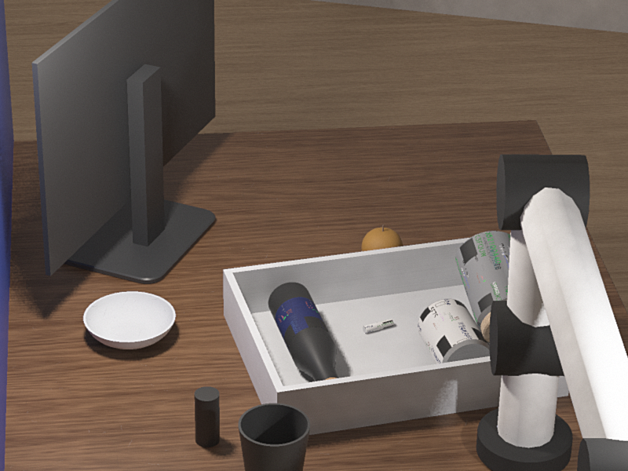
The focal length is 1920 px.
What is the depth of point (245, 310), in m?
2.576
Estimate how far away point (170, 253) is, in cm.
282.3
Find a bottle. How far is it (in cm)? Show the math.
Pixel: (304, 330)
Edges: (285, 343), (324, 324)
Apparent size = √((324 − 285)² + (343 − 324)²) = 43 px
True size ≈ 5.9 cm
Depth = focal length × true size ÷ apparent size = 1920 × 5.9 ÷ 43 = 263.4 cm
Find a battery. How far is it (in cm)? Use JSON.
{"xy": [377, 326], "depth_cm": 266.3}
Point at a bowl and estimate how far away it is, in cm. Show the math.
Pixel: (129, 319)
Edges: (84, 320), (173, 320)
Apparent size = 173 − 84 = 89 px
True size ≈ 12.3 cm
Depth = focal length × true size ÷ apparent size = 1920 × 12.3 ÷ 89 = 265.3 cm
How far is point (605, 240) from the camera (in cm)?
418.9
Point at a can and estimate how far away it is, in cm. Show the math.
Pixel: (451, 332)
Edges: (428, 348), (474, 321)
Apparent size = √((474 − 428)² + (348 − 321)²) = 53 px
True size ≈ 7.1 cm
Depth = focal length × true size ÷ apparent size = 1920 × 7.1 ÷ 53 = 257.2 cm
